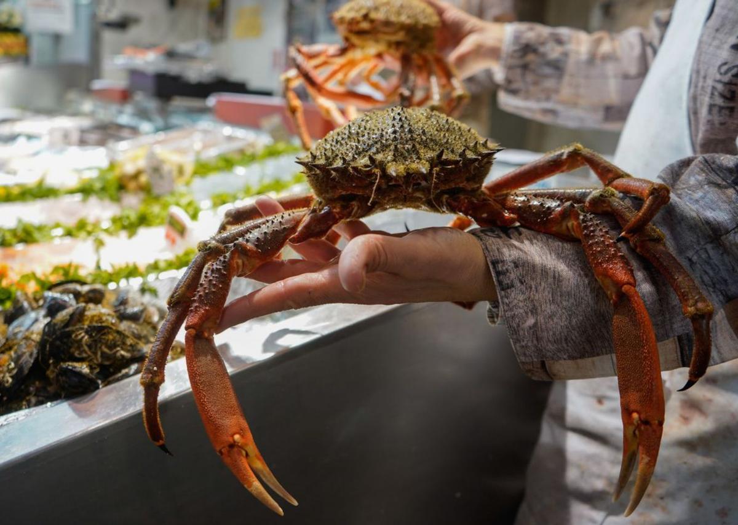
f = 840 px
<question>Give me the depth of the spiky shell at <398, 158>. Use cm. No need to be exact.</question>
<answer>62cm</answer>
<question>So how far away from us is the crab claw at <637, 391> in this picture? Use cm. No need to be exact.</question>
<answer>54cm</answer>
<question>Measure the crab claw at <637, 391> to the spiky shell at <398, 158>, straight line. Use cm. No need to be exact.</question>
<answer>23cm</answer>
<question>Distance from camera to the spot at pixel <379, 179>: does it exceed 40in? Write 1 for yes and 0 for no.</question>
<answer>0</answer>
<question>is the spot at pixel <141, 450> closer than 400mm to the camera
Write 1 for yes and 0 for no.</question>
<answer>0</answer>
